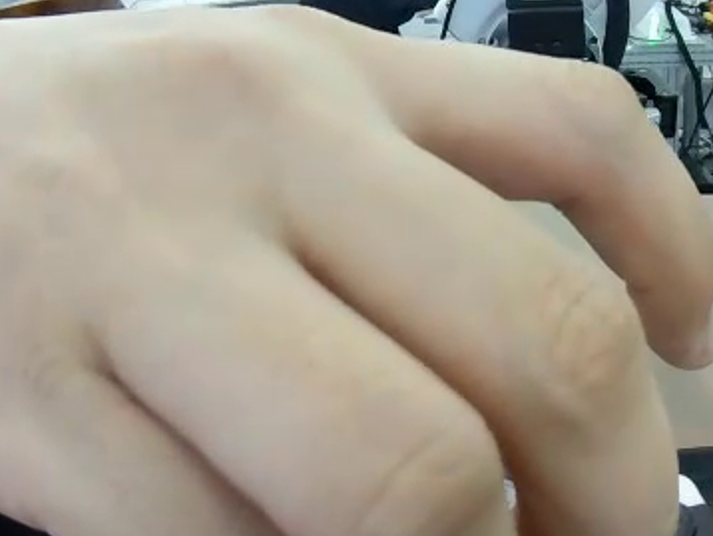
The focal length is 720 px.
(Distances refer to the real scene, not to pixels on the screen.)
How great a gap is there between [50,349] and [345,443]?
0.035 m

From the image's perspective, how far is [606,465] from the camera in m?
0.080

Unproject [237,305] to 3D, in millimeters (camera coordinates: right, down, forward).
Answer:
(-12, 4, 74)

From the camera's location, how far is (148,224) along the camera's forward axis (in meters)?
0.079

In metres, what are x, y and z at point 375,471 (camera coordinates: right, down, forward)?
(0.002, 0.020, 0.070)

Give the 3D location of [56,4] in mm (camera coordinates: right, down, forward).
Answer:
(-322, -277, 686)

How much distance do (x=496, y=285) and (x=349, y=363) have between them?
0.019m

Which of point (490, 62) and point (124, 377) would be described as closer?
point (124, 377)

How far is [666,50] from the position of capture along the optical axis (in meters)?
2.039

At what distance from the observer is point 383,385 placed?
0.238 ft

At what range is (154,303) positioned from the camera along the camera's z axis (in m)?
0.074

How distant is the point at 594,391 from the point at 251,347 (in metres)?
0.038

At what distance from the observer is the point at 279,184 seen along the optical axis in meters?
0.083

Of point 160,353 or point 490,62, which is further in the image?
point 490,62

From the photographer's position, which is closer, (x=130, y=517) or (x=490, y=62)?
(x=130, y=517)

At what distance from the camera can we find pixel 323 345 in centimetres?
7.4

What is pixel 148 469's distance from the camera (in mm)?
75

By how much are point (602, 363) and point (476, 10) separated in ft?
1.506

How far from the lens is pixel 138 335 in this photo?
0.074 metres

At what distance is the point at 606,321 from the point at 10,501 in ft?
0.242

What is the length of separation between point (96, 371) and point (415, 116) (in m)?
0.055
